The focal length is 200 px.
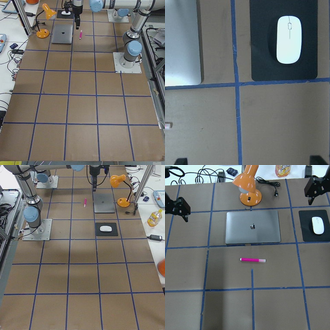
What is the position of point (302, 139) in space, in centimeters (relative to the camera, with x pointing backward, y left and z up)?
(-53.0, -14.3, -14.9)

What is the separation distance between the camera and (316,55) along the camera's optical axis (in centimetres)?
51.4

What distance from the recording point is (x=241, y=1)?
1.611ft

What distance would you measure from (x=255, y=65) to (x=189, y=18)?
0.640ft

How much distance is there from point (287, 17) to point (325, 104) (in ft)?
0.780

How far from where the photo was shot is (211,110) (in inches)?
19.94

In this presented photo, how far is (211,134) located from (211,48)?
0.222m

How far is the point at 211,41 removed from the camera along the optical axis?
0.493m

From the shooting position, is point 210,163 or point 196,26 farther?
point 210,163

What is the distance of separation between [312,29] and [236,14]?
0.626ft

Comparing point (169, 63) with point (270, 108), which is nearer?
point (169, 63)

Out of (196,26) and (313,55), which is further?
(313,55)

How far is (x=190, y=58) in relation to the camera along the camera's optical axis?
486 millimetres

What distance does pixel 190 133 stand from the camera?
507mm

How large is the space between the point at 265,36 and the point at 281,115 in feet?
0.670

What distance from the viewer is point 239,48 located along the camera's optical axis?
500 millimetres

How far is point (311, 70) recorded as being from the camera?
517mm

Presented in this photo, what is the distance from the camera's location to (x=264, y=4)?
496 mm

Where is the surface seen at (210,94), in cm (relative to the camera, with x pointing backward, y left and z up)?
(-50.3, 9.4, -3.1)

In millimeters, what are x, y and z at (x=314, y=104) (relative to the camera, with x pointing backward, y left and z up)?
(-525, -170, -55)

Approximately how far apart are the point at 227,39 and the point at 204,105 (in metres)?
0.176
